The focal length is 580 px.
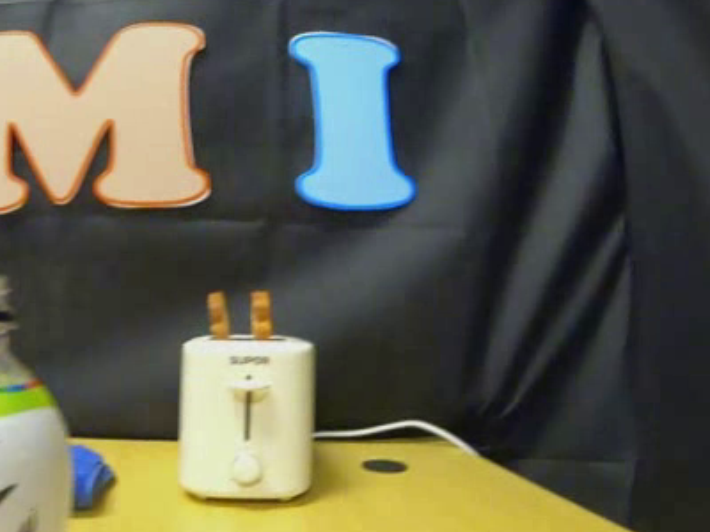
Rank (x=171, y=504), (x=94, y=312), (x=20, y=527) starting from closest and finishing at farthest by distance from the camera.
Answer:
(x=20, y=527) < (x=171, y=504) < (x=94, y=312)

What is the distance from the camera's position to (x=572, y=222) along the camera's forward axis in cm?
97.8

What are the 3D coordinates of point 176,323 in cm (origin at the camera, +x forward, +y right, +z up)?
(77.9, -25.4, -9.3)

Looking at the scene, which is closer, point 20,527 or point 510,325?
point 20,527

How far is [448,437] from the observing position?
829 millimetres

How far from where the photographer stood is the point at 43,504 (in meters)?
0.128

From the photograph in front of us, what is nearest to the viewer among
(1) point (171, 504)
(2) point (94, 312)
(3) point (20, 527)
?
(3) point (20, 527)

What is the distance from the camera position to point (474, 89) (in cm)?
95.0

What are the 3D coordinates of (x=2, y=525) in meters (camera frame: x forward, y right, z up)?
(0.115, -0.091, -0.079)

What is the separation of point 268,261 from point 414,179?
0.280 metres

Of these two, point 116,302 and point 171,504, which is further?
point 116,302

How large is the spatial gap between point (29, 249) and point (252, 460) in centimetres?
48.2

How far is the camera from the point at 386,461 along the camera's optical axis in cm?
71.6

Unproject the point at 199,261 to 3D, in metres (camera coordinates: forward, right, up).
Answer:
(0.792, -0.221, 0.009)

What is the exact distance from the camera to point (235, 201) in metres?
0.810

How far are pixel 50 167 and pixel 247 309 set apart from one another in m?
0.369

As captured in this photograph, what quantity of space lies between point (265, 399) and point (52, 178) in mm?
478

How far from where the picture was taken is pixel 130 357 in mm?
755

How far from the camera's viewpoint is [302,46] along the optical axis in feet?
2.776

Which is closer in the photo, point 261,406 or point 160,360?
point 261,406

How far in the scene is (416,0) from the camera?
937mm

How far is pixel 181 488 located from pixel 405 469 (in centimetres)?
28.9

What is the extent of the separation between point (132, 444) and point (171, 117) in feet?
1.770
